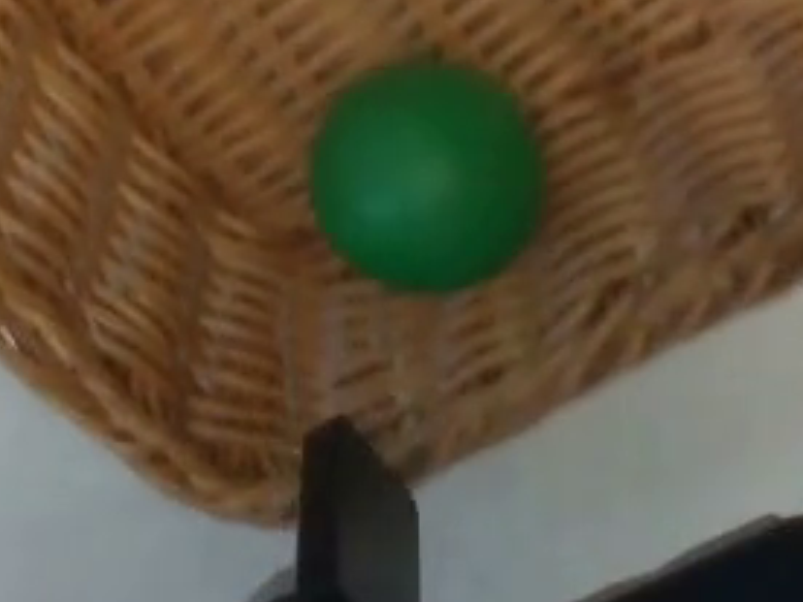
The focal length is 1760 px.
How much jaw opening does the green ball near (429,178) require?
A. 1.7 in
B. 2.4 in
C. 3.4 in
A

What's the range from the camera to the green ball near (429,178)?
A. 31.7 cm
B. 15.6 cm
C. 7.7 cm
A

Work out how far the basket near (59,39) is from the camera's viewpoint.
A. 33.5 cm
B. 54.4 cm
A

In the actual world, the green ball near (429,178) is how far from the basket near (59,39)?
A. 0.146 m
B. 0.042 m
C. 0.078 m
C

